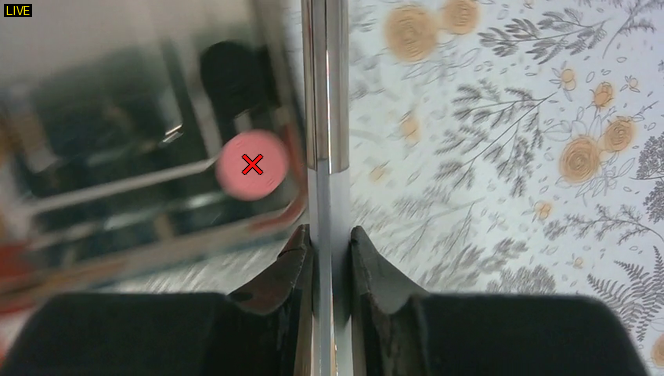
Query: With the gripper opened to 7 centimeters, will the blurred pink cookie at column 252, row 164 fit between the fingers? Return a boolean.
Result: True
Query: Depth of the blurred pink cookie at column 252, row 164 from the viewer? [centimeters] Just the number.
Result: 23.1
